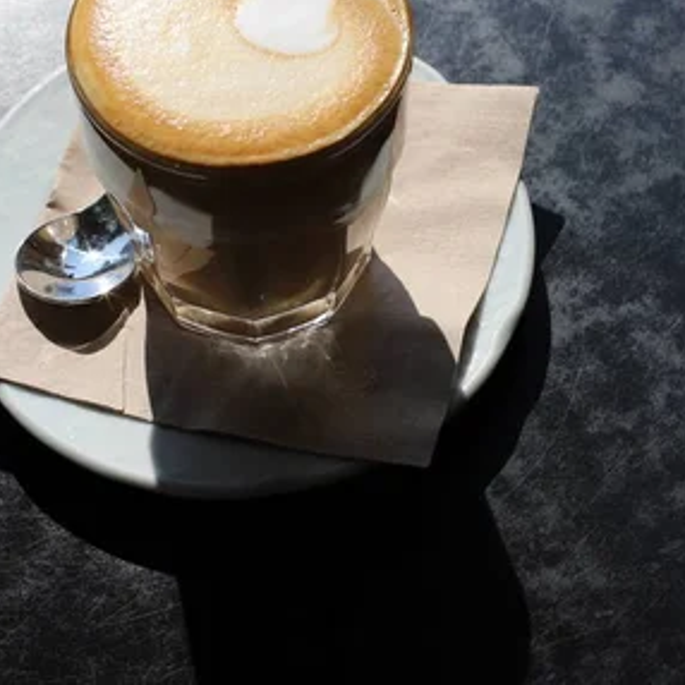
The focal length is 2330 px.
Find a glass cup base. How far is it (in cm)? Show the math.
Pixel: (259, 324)
Edge pixels: (176, 322), (343, 302)
Size in pixels = √((343 - 176)² + (322 - 302)²) = 168 px
Real size ≈ 4.2 cm
Depth = focal length × real size / size in pixels = 2330 × 4.2 / 168 = 58.2 cm
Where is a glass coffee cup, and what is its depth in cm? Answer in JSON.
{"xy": [245, 108], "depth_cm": 52.1}
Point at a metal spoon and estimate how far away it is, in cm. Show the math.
Pixel: (75, 257)
Edge pixels: (15, 281), (128, 235)
Size in pixels = √((128 - 15)² + (281 - 235)²) = 122 px
Real size ≈ 3.0 cm
Depth = focal length × real size / size in pixels = 2330 × 3.0 / 122 = 57.3 cm
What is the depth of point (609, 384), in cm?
57.8
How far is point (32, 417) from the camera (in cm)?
55.4
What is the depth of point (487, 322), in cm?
56.9
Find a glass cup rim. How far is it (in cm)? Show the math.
Pixel: (264, 166)
Edge pixels: (70, 87), (413, 61)
Size in pixels = √((413 - 70)² + (87 - 61)²) = 344 px
Real size ≈ 7.7 cm
Depth = focal length × real size / size in pixels = 2330 × 7.7 / 344 = 52.2 cm
